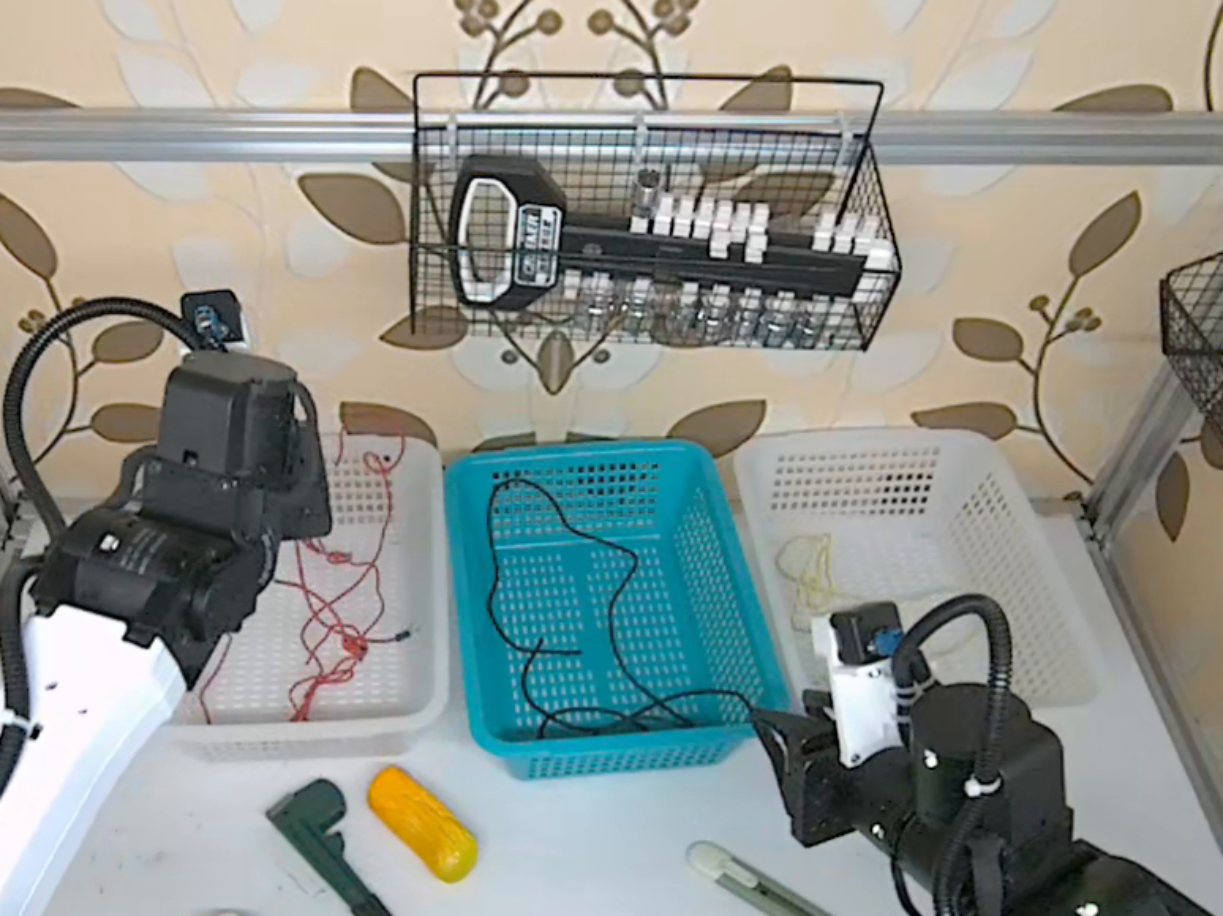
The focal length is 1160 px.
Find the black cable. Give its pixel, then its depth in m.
(707, 694), 1.064 m
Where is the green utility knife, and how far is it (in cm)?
(705, 856), 96.4 cm
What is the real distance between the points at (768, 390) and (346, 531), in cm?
44.4
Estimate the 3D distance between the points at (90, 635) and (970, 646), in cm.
86.5
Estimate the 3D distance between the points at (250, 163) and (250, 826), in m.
0.557
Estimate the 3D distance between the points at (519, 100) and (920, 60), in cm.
31.1
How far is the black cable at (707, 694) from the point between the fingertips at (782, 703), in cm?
28.4
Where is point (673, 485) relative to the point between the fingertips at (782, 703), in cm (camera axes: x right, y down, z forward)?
-1.3, -18.9, 35.7
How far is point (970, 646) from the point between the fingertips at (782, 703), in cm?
40.8
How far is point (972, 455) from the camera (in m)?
1.137
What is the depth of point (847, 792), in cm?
67.4
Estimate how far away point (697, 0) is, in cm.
86.4
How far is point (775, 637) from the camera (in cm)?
99.5
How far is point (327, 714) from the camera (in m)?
1.054
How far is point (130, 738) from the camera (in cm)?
50.9
